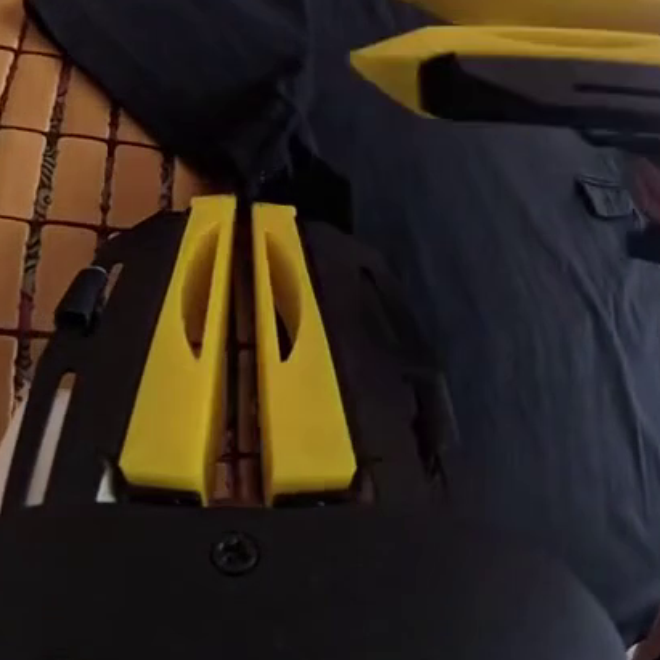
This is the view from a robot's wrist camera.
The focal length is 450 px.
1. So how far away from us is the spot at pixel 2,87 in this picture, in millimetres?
Roughly 124mm.
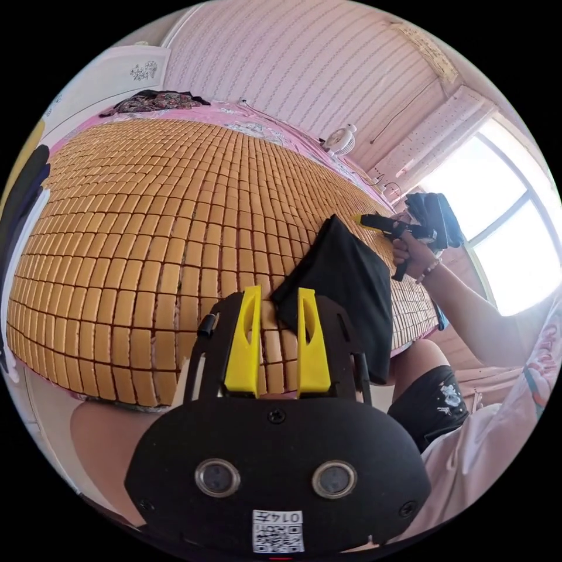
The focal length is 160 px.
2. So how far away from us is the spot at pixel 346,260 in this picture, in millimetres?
Roughly 326mm.
